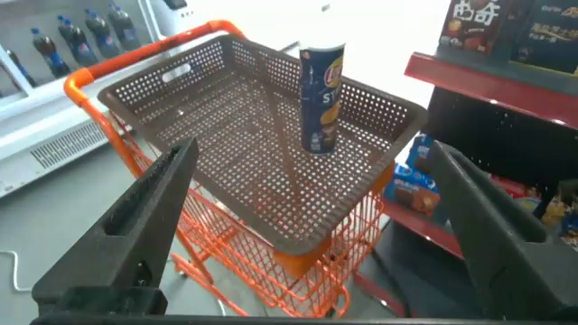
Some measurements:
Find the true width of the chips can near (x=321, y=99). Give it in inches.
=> 2.4 inches
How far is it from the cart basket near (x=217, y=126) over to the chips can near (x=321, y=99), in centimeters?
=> 25.5 centimeters
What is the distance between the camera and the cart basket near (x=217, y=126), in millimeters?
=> 620 millimeters
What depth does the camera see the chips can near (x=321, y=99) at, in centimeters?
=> 46.1 centimeters
